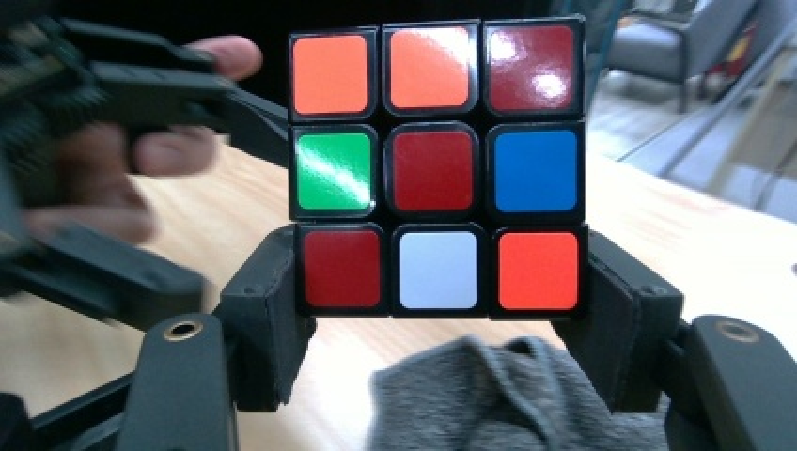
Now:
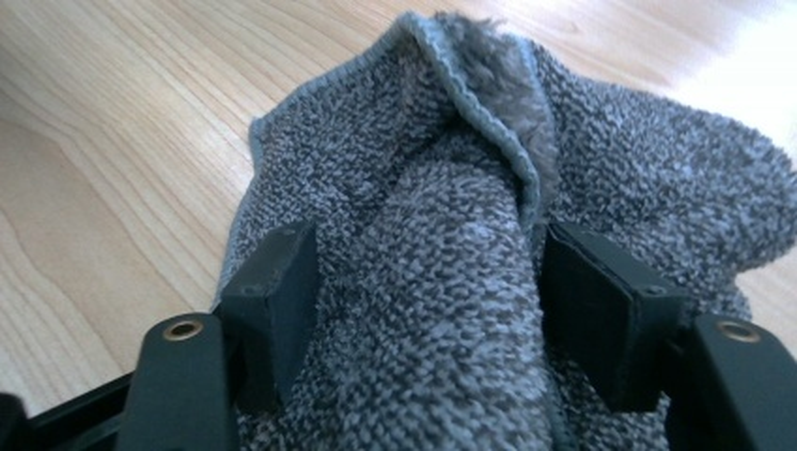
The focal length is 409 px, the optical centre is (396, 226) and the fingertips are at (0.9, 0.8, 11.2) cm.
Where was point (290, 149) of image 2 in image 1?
[404, 397]
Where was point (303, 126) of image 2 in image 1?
[407, 383]
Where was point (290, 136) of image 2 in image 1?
[403, 389]
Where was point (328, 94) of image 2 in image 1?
[428, 364]
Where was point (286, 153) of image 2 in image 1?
[402, 400]
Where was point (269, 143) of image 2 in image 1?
[388, 390]
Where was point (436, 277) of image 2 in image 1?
out of view
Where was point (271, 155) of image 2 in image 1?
[391, 399]
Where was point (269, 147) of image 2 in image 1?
[388, 393]
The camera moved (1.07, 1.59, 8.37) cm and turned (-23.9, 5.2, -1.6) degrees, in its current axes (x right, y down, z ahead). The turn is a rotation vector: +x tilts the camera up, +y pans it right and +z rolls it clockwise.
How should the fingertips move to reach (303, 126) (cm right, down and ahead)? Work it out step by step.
Same point in image 1: (407, 383)
Lens distortion: small
Without the rotation = (407, 383) rotated by (23.9, -5.2, 1.6) degrees = (368, 205)
Disparity in y = 205 - 126 = 79 px
Pixels from centre = 205 - 226 = -21 px
Depth = (focal length × move down - pixels from centre × move ahead) / disparity = (409 × 1.59 - (-21) × 8.37) / 79 = (650.31 - (-175.77)) / 79 = 826.08 / 79 = 10.5 cm
Right of the camera = (x - centre x) × depth / focal length = (303 - 396) × 10.5 / 409 = -2.4 cm
Down from the camera = (y - centre y) × depth / focal length = (126 - 226) × 10.5 / 409 = -2.6 cm
Offset = (right, down, depth) - fingertips = (-2.4, -2.6, 10.5) - (0.9, 0.8, 11.2) = (-3.3, -3.4, -0.7) cm
Between the fingers? no
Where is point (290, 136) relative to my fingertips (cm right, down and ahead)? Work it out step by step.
Same point in image 1: (403, 389)
Lens distortion: small
Without the rotation = (403, 389) rotated by (23.9, -5.2, 1.6) degrees = (364, 210)
Disparity in x = 364 - 290 = 74 px
Pixels from centre = 364 - 396 = -32 px
Depth = (focal length × move right - pixels from centre × move ahead) / disparity = (409 × 1.07 - (-32) × 8.37) / 74 = (437.63 - (-267.84)) / 74 = 705.47 / 74 = 9.5 cm
Right of the camera = (x - centre x) × depth / focal length = (290 - 396) × 9.5 / 409 = -2.5 cm
Down from the camera = (y - centre y) × depth / focal length = (136 - 226) × 9.5 / 409 = -2.1 cm
Offset = (right, down, depth) - fingertips = (-2.5, -2.1, 9.5) - (0.9, 0.8, 11.2) = (-3.4, -2.9, -1.7) cm
Between the fingers? no
